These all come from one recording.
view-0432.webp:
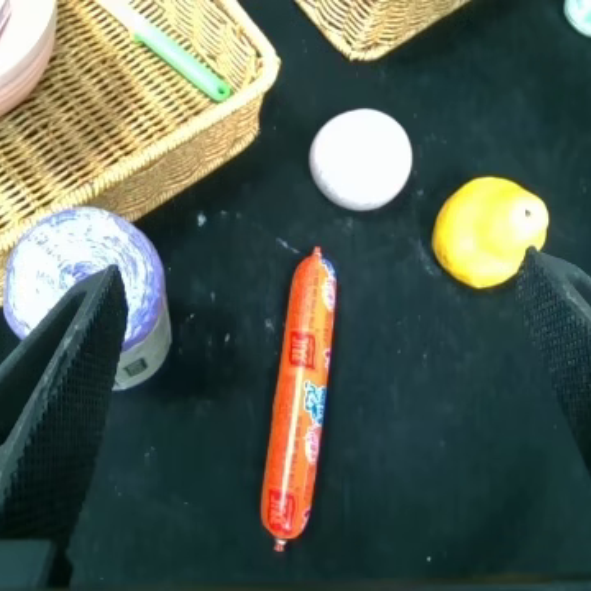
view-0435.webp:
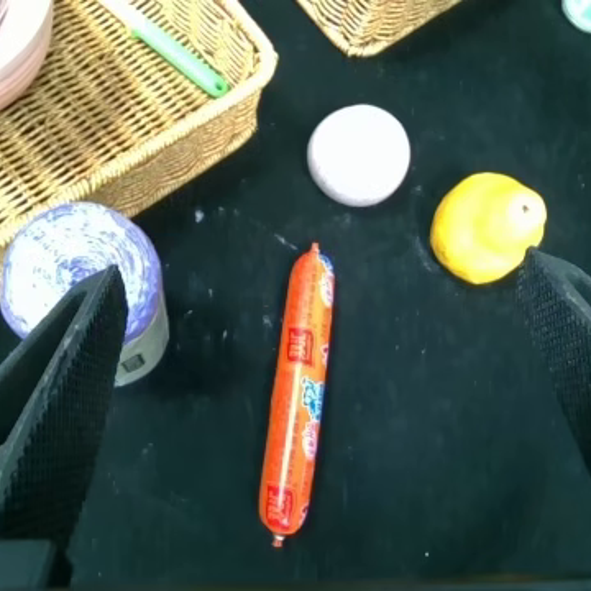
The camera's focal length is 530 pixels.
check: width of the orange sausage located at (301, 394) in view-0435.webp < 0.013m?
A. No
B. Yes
A
